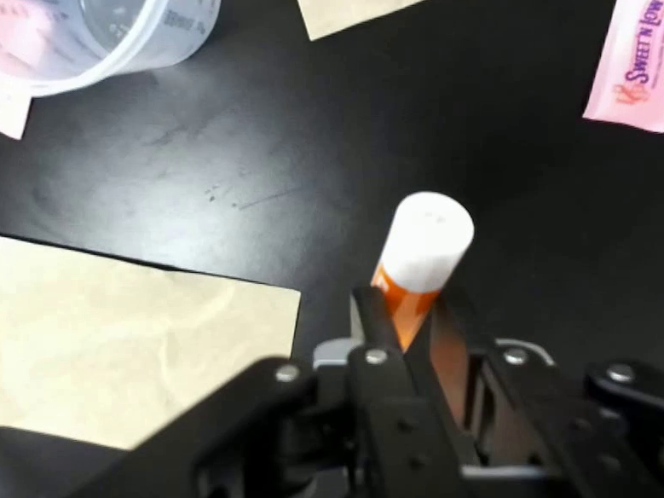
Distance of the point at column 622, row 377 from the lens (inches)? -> 4.8 inches
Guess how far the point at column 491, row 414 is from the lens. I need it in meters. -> 0.126 meters
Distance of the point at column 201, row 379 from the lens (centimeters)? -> 32.0 centimeters
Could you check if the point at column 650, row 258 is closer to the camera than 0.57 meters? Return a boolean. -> true
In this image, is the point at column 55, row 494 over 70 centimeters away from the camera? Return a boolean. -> false
